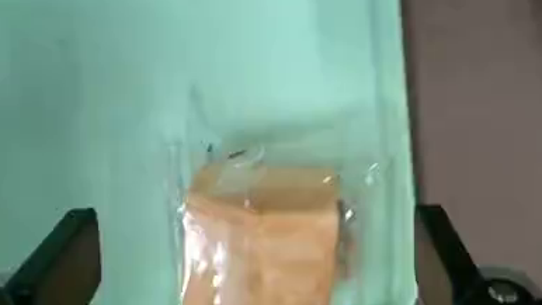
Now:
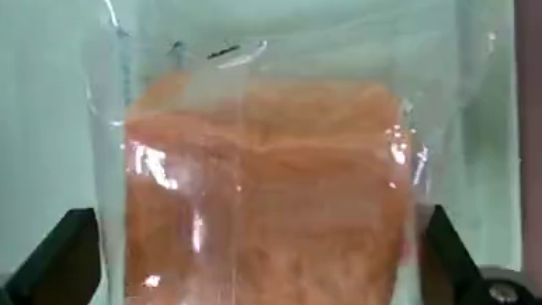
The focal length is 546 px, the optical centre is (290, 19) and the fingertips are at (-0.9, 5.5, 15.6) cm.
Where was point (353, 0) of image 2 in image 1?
[315, 117]
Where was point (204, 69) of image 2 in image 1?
[227, 167]
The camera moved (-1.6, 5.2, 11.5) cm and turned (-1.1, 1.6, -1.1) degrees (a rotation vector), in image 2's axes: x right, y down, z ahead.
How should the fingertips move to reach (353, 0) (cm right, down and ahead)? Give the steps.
In image 1: (315, 117)
Lens distortion: small
With the camera's turn undone = (315, 117) rotated by (1.1, -1.6, 1.1) degrees = (298, 106)
Shift in y = 106 - 0 = 106 px
Pixels from centre = 106 - 19 = 87 px
Depth = (focal length * move down - pixels from centre * move ahead) / shift = (546 * 5.2 - 87 * 11.5) / 106 = (2839.2 - 1000.5) / 106 = 1838.7 / 106 = 17.3 cm
Right of the camera = (x - centre x) * depth / focal length = (353 - 290) * 17.3 / 546 = 2.0 cm
Down from the camera = (y - centre y) * depth / focal length = (0 - 19) * 17.3 / 546 = -0.6 cm
From the fingertips = (right, down, depth) - fingertips = (2.0, -0.6, 17.3) - (-0.9, 5.5, 15.6) = (2.9, -6.1, 1.7) cm
Between the fingers? no
